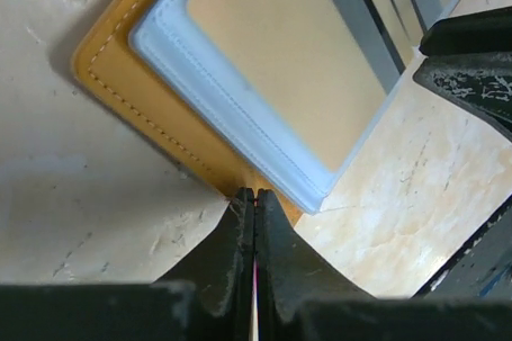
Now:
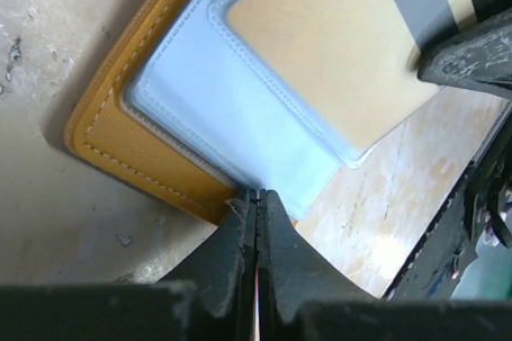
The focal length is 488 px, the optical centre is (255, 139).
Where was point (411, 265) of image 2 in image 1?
[467, 251]
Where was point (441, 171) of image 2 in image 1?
[510, 161]
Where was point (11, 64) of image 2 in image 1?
out of view
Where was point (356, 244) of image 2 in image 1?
[412, 207]
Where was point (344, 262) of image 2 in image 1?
[398, 222]
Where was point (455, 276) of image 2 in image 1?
out of view
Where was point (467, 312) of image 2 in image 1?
on the gripper
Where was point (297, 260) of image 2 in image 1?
on the gripper
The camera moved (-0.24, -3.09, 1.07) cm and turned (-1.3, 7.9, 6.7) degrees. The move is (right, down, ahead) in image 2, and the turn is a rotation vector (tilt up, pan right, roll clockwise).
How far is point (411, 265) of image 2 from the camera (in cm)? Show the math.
Same point in image 1: (467, 251)
Lens distortion: small
Corrected for the turn = (467, 251) rotated by (1.3, -7.9, -6.7) degrees = (401, 214)
Disparity in y = 214 − 265 = -51 px
Pixels from centre = 214 − 139 = 75 px
Depth = (focal length × move down − pixels from centre × move ahead) / disparity = (488 × (-3.09) − 75 × 1.07) / (-51) = (-1507.92 − 80.25) / (-51) = -1588.17 / (-51) = 31.1 cm
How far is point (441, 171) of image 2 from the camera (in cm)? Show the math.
Same point in image 1: (510, 161)
Lens distortion: small
Corrected for the turn = (510, 161) rotated by (1.3, -7.9, -6.7) degrees = (430, 125)
Disparity in y = 125 − 171 = -46 px
Pixels from centre = 125 − 139 = -14 px
Depth = (focal length × move down − pixels from centre × move ahead) / disparity = (488 × (-3.09) − (-14) × 1.07) / (-46) = (-1507.92 − (-14.98)) / (-46) = -1492.94 / (-46) = 32.5 cm
